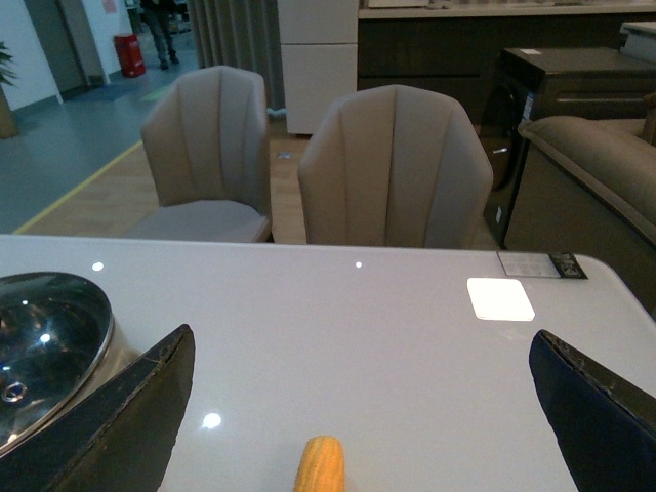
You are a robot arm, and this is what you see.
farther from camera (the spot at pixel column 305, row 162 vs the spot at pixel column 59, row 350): The spot at pixel column 305, row 162
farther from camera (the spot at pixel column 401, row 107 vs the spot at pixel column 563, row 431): The spot at pixel column 401, row 107
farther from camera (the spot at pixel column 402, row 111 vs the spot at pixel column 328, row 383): The spot at pixel column 402, row 111
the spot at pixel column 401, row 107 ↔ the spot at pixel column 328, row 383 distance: 77 cm
